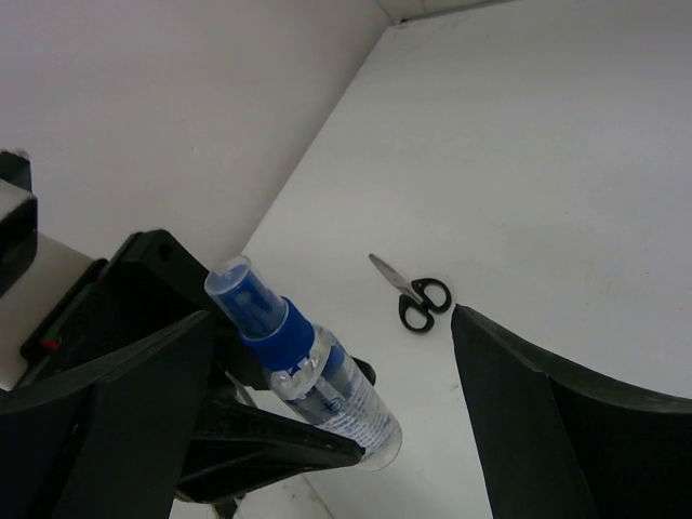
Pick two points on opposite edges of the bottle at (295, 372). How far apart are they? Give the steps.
Physical span ≈ 3.0 cm
Endpoints: (275, 393), (332, 335)
Apparent span = √((332 − 275)² + (393 − 335)²) = 81 px
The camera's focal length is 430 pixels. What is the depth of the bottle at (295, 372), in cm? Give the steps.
Distance = focal length × physical span / apparent span = 430 × 3.0 / 81 = 15.9 cm
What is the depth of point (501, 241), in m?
0.45
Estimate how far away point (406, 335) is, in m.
0.48
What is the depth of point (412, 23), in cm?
79.3
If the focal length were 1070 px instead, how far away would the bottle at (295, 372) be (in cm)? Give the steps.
Distance = focal length × physical span / apparent span = 1070 × 3.0 / 81 = 39.6 cm
